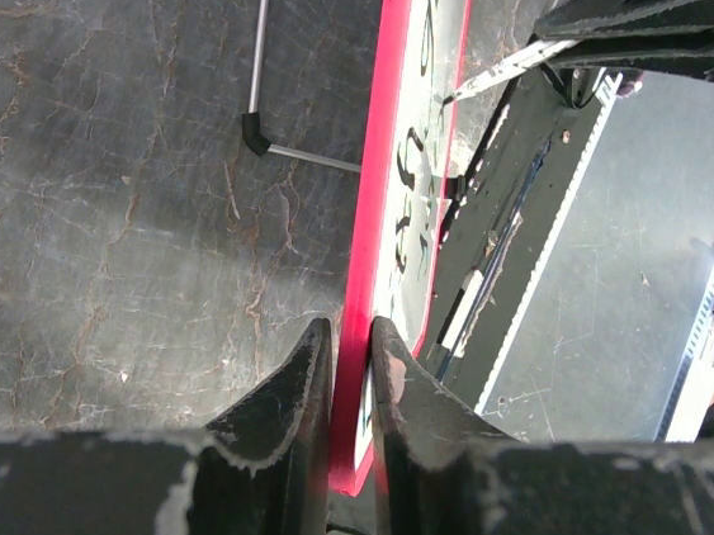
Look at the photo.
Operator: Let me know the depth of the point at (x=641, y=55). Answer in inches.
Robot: Estimated at 9.6 in.
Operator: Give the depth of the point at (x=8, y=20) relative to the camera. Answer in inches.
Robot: Approximately 9.8 in.
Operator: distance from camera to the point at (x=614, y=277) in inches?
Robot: Close to 23.1 in.
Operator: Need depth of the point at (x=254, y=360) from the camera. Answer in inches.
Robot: I'd estimate 13.6 in.
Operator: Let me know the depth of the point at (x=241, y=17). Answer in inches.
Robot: Depth: 12.3 in.
